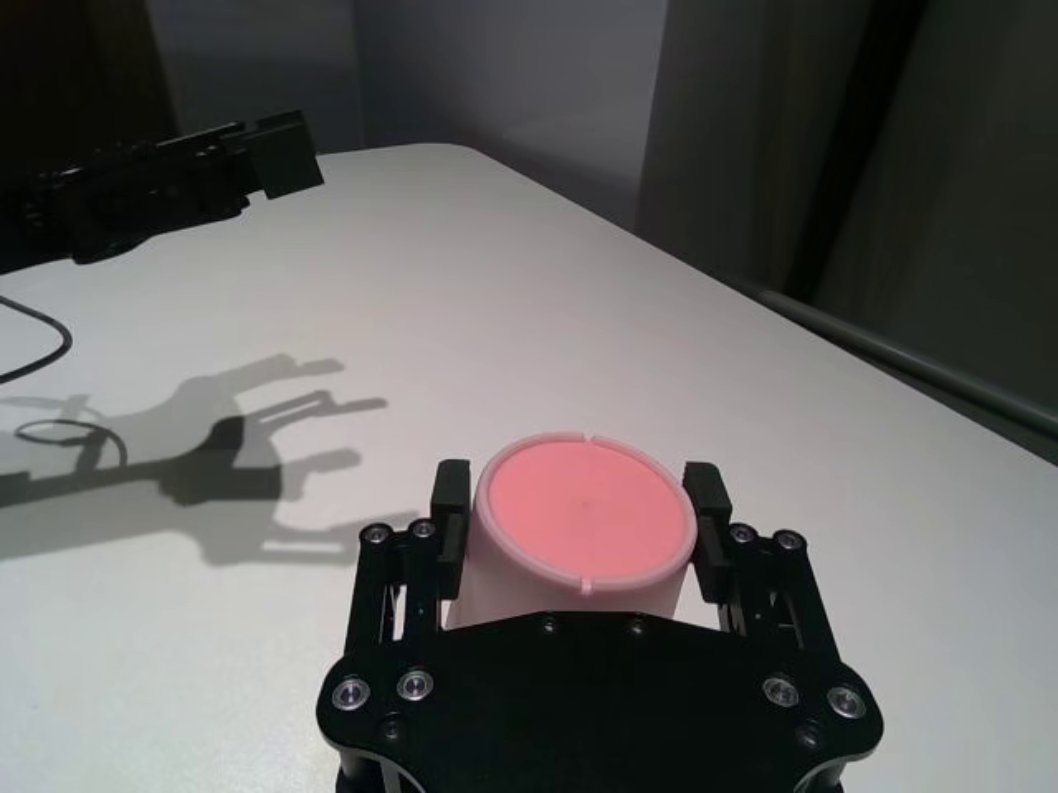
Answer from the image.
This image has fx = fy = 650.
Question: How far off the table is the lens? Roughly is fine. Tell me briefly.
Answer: The camera is 0.20 meters above the table.

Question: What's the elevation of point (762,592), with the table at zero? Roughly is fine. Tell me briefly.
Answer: Relative to the table, the height of point (762,592) is 0.09 meters.

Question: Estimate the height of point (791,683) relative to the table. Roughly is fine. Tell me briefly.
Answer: Relative to the table, the height of point (791,683) is 0.11 meters.

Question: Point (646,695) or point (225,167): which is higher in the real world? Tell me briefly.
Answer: The one that's higher is point (225,167).

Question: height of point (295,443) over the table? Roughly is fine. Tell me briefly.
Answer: Relative to the table, the height of point (295,443) is 0.00 meters.

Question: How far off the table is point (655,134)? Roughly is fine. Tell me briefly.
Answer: Point (655,134) is 0.06 meters above the table.

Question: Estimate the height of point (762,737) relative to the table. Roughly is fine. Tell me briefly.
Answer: Measured up from the table, point (762,737) is at 0.11 meters.

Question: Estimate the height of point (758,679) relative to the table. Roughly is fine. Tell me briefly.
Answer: Measured up from the table, point (758,679) is at 0.11 meters.

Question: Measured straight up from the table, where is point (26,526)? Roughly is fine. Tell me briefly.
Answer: Point (26,526) is 0.00 meters above the table.

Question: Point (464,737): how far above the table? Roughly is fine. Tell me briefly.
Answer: Point (464,737) is 0.11 meters above the table.

